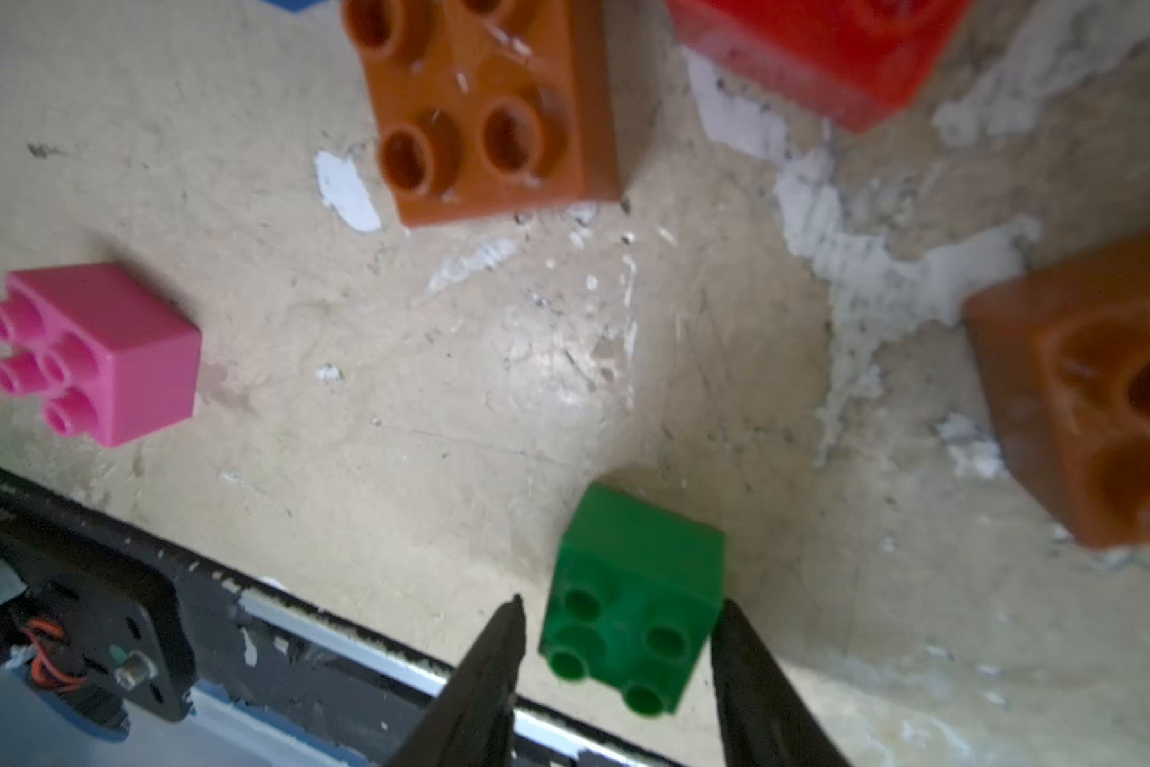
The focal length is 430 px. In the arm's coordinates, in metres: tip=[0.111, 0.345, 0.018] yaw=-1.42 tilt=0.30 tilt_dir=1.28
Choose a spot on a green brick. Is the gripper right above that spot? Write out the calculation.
Green brick: pixel (633, 598)
Where the gripper would land: (616, 627)
Error right in the image ≈ 0.006 m
Error up in the image ≈ 0.016 m
Image right, in the arm's axes = (cos(yaw), sin(yaw)) = (cos(-1.42), sin(-1.42)) = (0.150, -0.989)
Image up, in the arm's axes = (-sin(yaw), cos(yaw)) = (0.989, 0.150)
Move = error right × image right + error up × image up = 0.006 × (0.150, -0.989) + 0.016 × (0.989, 0.150) = (0.017, -0.004) m
Goal = tip + move = (0.111, 0.345) + (0.017, -0.004) = (0.128, 0.341) m
Length of the move = √(0.017² + (-0.004)²) = 0.017 m
Lined up (within 0.02 m)? 0.017 < 0.02, so yes
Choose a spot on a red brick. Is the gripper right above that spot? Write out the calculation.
Red brick: pixel (819, 49)
Where the gripper would land: (616, 627)
Error right in the image ≈ 0.027 m
Error up in the image ≈ 0.096 m
Image right, in the arm's axes = (cos(yaw), sin(yaw)) = (cos(-1.42), sin(-1.42)) = (0.150, -0.989)
Image up, in the arm's axes = (-sin(yaw), cos(yaw)) = (0.989, 0.150)
Move = error right × image right + error up × image up = 0.027 × (0.150, -0.989) + 0.096 × (0.989, 0.150) = (0.099, -0.012) m
Goal = tip + move = (0.111, 0.345) + (0.099, -0.012) = (0.210, 0.333) m
Length of the move = √(0.099² + (-0.012)²) = 0.100 m
Lined up (within 0.02 m)? 0.100 ≥ 0.02, so no
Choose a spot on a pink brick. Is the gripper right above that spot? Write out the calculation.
Pink brick: pixel (107, 357)
Where the gripper would land: (616, 627)
Error right in the image ≈ -0.121 m
Error up in the image ≈ 0.051 m
Image right, in the arm's axes = (cos(yaw), sin(yaw)) = (cos(-1.42), sin(-1.42)) = (0.150, -0.989)
Image up, in the arm's axes = (-sin(yaw), cos(yaw)) = (0.989, 0.150)
Move = error right × image right + error up × image up = -0.121 × (0.150, -0.989) + 0.051 × (0.989, 0.150) = (0.032, 0.127) m
Goal = tip + move = (0.111, 0.345) + (0.032, 0.127) = (0.143, 0.472) m
Length of the move = √(0.032² + 0.127²) = 0.131 m
Lined up (within 0.02 m)? 0.131 ≥ 0.02, so no
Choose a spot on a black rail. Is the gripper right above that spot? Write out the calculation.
Black rail: pixel (267, 630)
Where the gripper would land: (616, 627)
Error right in the image ≈ -0.135 m
Error up in the image ≈ -0.053 m
Image right, in the arm's axes = (cos(yaw), sin(yaw)) = (cos(-1.42), sin(-1.42)) = (0.150, -0.989)
Image up, in the arm's axes = (-sin(yaw), cos(yaw)) = (0.989, 0.150)
Move = error right × image right + error up × image up = -0.135 × (0.150, -0.989) + (-0.053) × (0.989, 0.150) = (-0.073, 0.126) m
Goal = tip + move = (0.111, 0.345) + (-0.073, 0.126) = (0.038, 0.471) m
Length of the move = √((-0.073)² + 0.126²) = 0.146 m
Lined up (within 0.02 m)? 0.146 ≥ 0.02, so no
